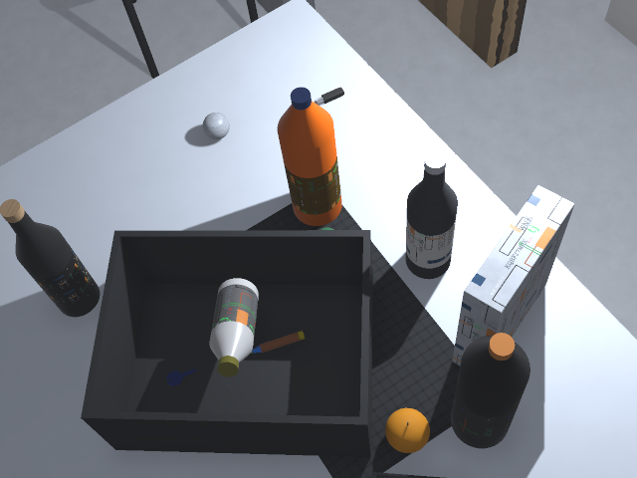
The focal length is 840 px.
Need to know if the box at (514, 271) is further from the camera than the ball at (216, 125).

No

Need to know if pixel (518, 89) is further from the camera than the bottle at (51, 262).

Yes

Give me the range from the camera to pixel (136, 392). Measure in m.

1.36 m

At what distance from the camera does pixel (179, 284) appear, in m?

1.45 m

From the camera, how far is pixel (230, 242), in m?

1.31 m

